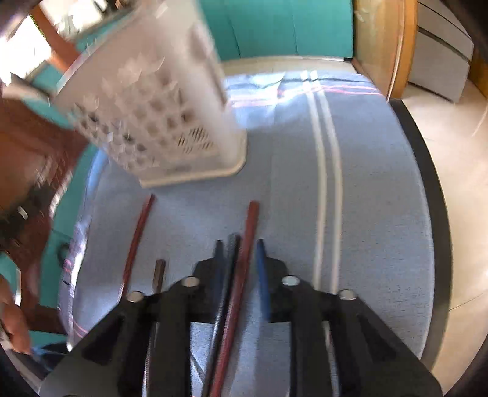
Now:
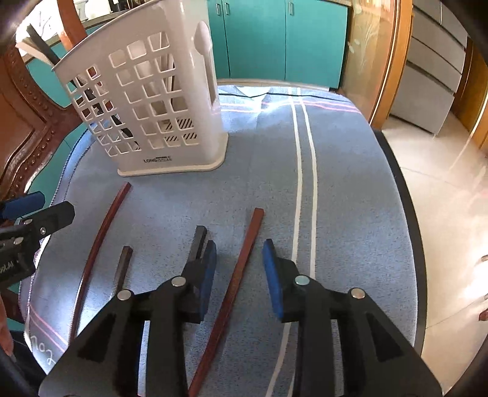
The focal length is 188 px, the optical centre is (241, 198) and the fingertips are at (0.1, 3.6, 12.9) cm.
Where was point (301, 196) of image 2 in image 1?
[325, 197]
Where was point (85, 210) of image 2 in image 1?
[114, 225]
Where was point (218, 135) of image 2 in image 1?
[235, 138]
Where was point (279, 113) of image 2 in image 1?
[297, 104]
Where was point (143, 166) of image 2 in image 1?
[164, 176]
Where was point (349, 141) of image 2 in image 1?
[374, 131]
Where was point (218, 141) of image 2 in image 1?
[236, 143]
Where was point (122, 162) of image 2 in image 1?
[143, 174]
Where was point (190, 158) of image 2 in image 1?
[210, 165]
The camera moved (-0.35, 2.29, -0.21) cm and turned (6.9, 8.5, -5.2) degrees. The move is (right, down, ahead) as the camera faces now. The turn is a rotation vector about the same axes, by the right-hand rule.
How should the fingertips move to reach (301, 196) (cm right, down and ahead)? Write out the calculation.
In image 1: (325, 197)
Lens distortion: small
With the camera's turn undone = (325, 197) rotated by (-6.9, -8.5, 5.2) degrees = (293, 225)
Shift in y = 225 - 196 = 29 px
Pixels from centre = 225 - 198 = 27 px
Depth = (focal length * move down - pixels from centre * move ahead) / shift = (188 * 2.29 - 27 * (-0.21)) / 29 = (430.52 - (-5.67)) / 29 = 436.19 / 29 = 15.0 cm
Right of the camera: about 5.0 cm
Down from the camera: about -0.2 cm
Offset = (right, down, depth) - fingertips = (5.0, -0.2, 15.0) - (0.1, 3.6, 12.9) = (4.9, -3.8, 2.1) cm
Between the fingers? no
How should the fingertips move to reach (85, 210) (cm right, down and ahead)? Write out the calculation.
In image 1: (114, 225)
Lens distortion: noticeable, but triangulation still works here
With the camera's turn undone = (114, 225) rotated by (-6.9, -8.5, 5.2) degrees = (61, 239)
Shift in y = 239 - 210 = 29 px
Pixels from centre = 239 - 198 = 41 px
Depth = (focal length * move down - pixels from centre * move ahead) / shift = (188 * 2.29 - 41 * (-0.21)) / 29 = (430.52 - (-8.61)) / 29 = 439.13 / 29 = 15.1 cm
Right of the camera: about -16.9 cm
Down from the camera: about 1.3 cm
Offset = (right, down, depth) - fingertips = (-16.9, 1.3, 15.1) - (0.1, 3.6, 12.9) = (-17.0, -2.3, 2.2) cm
Between the fingers? no
